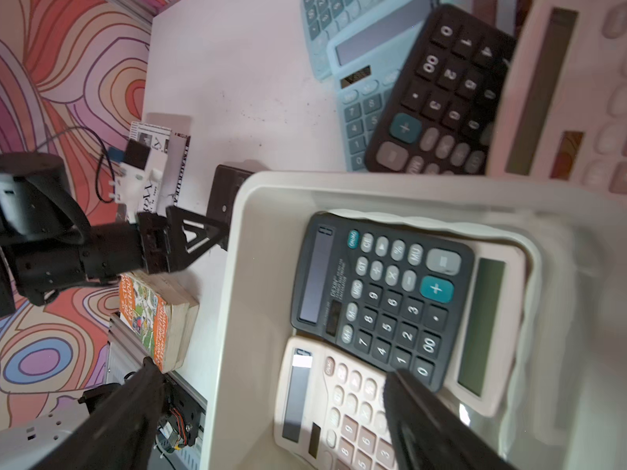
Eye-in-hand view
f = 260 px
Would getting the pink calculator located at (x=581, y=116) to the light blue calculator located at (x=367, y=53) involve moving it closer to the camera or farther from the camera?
farther
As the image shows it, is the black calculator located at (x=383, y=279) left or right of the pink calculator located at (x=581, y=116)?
left
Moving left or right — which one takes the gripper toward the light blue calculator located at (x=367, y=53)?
right
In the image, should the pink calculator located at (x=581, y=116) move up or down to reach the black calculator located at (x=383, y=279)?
down
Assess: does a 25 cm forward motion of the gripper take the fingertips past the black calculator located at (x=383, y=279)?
yes
